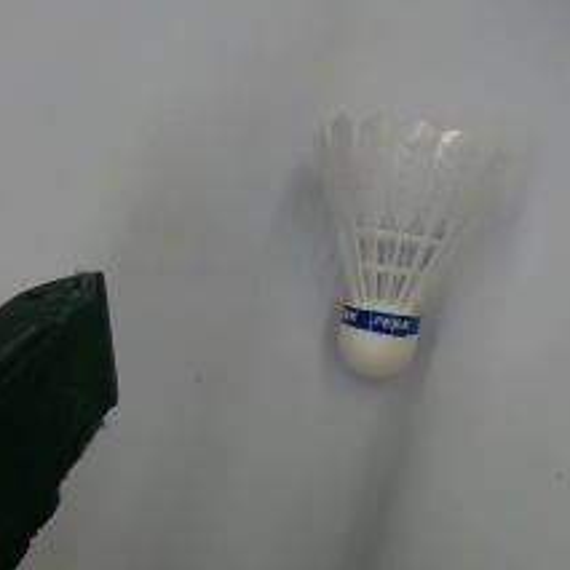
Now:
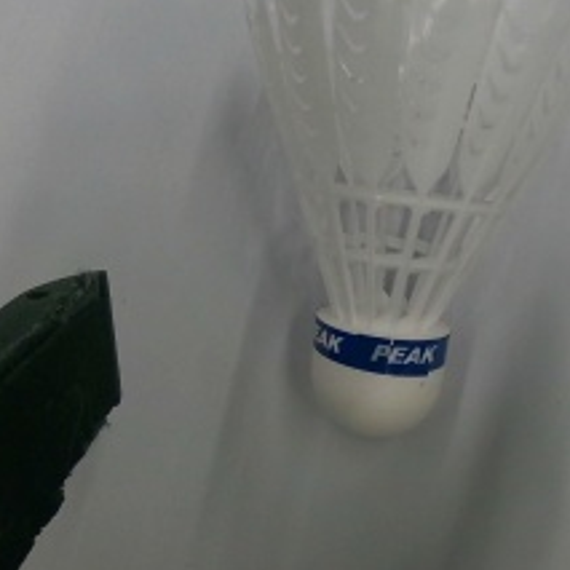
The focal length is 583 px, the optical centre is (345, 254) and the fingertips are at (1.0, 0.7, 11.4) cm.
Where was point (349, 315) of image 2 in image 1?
[361, 299]
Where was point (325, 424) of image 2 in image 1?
[343, 373]
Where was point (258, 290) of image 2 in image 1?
[307, 296]
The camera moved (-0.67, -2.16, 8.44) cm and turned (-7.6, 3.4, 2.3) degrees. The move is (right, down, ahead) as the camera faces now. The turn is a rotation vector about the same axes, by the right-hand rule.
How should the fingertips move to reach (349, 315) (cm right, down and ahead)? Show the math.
In image 1: (361, 299)
Lens distortion: small
Corrected for the turn = (361, 299) rotated by (7.6, -3.4, -2.3) degrees = (327, 222)
Shift in y = 222 − 315 = -93 px
Pixels from centre = 222 − 254 = -32 px
Depth = (focal length × move down − pixels from centre × move ahead) / shift = (583 × (-2.16) − (-32) × 8.44) / (-93) = (-1259.28 − (-270.08)) / (-93) = -989.2 / (-93) = 10.6 cm
Right of the camera = (x − centre x) × depth / focal length = (349 − 345) × 10.6 / 583 = 0.1 cm
Down from the camera = (y − centre y) × depth / focal length = (315 − 254) × 10.6 / 583 = 1.1 cm
Offset = (right, down, depth) − fingertips = (0.1, 1.1, 10.6) − (1.0, 0.7, 11.4) = (-0.9, 0.4, -0.8) cm
Between the fingers? yes
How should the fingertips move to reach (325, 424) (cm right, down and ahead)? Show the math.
In image 1: (343, 373)
Lens distortion: small
Corrected for the turn = (343, 373) rotated by (7.6, -3.4, -2.3) degrees = (312, 295)
Shift in y = 295 − 424 = -129 px
Pixels from centre = 295 − 254 = 41 px
Depth = (focal length × move down − pixels from centre × move ahead) / shift = (583 × (-2.16) − 41 × 8.44) / (-129) = (-1259.28 − 346.04) / (-129) = -1605.32 / (-129) = 12.4 cm
Right of the camera = (x − centre x) × depth / focal length = (325 − 345) × 12.4 / 583 = -0.4 cm
Down from the camera = (y − centre y) × depth / focal length = (424 − 254) × 12.4 / 583 = 3.6 cm
Offset = (right, down, depth) − fingertips = (-0.4, 3.6, 12.4) − (1.0, 0.7, 11.4) = (-1.4, 2.9, 1.0) cm
Between the fingers? no
